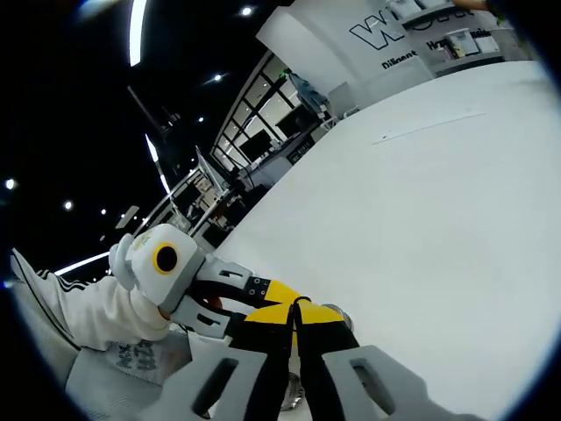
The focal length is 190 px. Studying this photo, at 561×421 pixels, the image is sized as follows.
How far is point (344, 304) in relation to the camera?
0.489ft

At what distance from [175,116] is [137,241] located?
902 mm

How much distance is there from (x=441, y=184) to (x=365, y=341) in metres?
0.185

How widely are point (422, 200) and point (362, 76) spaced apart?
2.298 meters

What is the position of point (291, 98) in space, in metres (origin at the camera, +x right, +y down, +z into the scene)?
(0.034, -2.336, 3.193)

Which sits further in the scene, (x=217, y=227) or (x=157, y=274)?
(x=217, y=227)

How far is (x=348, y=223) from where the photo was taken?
0.241m

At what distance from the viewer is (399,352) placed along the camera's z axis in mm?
83

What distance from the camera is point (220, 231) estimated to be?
3.944 m

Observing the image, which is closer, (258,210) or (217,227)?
(258,210)

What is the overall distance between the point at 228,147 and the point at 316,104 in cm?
391.0

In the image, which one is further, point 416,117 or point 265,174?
point 265,174

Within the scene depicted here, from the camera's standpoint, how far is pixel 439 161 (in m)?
0.185

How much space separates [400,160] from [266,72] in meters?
3.913

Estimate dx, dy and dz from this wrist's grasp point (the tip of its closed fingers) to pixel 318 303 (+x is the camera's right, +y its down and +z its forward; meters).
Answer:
(0.025, 0.027, 0.044)

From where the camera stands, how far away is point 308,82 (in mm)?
2002

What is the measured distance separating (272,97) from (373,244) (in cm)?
411.4

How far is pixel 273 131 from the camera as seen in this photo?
407.0 centimetres

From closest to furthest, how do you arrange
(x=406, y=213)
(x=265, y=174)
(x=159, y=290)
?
(x=159, y=290)
(x=406, y=213)
(x=265, y=174)

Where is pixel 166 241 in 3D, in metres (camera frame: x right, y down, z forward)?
(-0.105, 0.022, 0.131)

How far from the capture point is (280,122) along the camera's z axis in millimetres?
3320

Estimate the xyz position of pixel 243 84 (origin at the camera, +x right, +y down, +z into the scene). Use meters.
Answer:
(-1.011, -2.845, 3.219)

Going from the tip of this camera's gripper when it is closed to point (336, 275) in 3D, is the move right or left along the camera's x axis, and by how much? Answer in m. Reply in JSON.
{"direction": "right", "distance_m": 0.045}

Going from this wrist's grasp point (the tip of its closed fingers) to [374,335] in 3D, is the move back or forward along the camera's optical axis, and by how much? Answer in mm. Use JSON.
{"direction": "back", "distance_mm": 18}

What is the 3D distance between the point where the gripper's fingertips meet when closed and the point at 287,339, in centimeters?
6.1

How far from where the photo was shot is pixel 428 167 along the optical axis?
0.196m

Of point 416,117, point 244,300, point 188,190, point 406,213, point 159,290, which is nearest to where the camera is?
point 159,290
